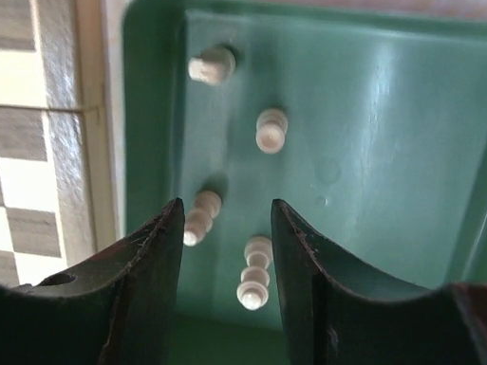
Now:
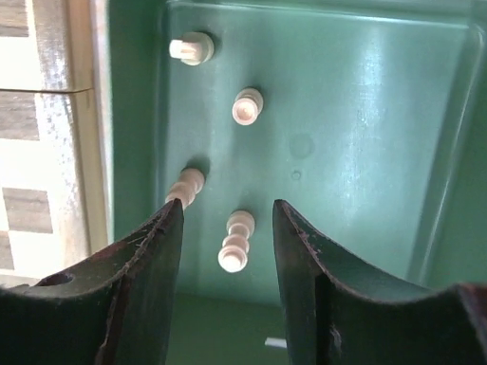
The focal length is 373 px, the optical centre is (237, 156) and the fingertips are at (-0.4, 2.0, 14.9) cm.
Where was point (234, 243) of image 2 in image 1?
[254, 277]
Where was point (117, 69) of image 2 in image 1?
[130, 88]
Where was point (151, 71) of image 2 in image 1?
[166, 89]
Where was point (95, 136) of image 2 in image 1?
[105, 154]
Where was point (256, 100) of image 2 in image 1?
[281, 123]
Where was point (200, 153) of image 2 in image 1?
[217, 174]
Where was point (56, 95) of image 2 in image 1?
[64, 114]
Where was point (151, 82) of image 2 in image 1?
[166, 100]
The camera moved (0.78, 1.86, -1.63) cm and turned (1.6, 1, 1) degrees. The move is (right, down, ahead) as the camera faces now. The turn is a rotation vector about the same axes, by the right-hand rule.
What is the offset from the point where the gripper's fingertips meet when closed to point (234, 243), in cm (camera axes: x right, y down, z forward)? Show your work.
In image 1: (254, 277)
Lens distortion: small
With the camera's turn undone = (254, 277) rotated by (-1.6, -1, -1) degrees = (250, 288)
Parallax in y = 288 − 243 = 45 px
Pixels from centre = 288 − 156 = 132 px
Depth = (focal length × move down − pixels from centre × move ahead) / parallax = (373 × 1.86 − 132 × (-1.63)) / 45 = (693.78 − (-215.16)) / 45 = 908.94 / 45 = 20.2 cm
Right of the camera = (x − centre x) × depth / focal length = (234 − 237) × 20.2 / 373 = -0.2 cm
Down from the camera = (y − centre y) × depth / focal length = (243 − 156) × 20.2 / 373 = 4.7 cm
From the fingertips = (right, down, depth) − fingertips = (-0.2, 4.7, 20.2) − (-0.4, 2.0, 14.9) = (0.2, 2.7, 5.3) cm
Would the fingertips close on that exact spot? no
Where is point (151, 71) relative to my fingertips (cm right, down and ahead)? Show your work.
In image 1: (166, 89)
Lens distortion: small
With the camera's turn undone = (166, 89) rotated by (-1.6, -1, -1) degrees = (159, 101)
Parallax in y = 101 − 71 = 30 px
Pixels from centre = 101 − 156 = -55 px
Depth = (focal length × move down − pixels from centre × move ahead) / parallax = (373 × 1.86 − (-55) × (-1.63)) / 30 = (693.78 − 89.65) / 30 = 604.13 / 30 = 20.1 cm
Right of the camera = (x − centre x) × depth / focal length = (151 − 237) × 20.1 / 373 = -4.6 cm
Down from the camera = (y − centre y) × depth / focal length = (71 − 156) × 20.1 / 373 = -4.6 cm
From the fingertips = (right, down, depth) − fingertips = (-4.6, -4.6, 20.1) − (-0.4, 2.0, 14.9) = (-4.2, -6.6, 5.2) cm
Would the fingertips close on that exact spot? no
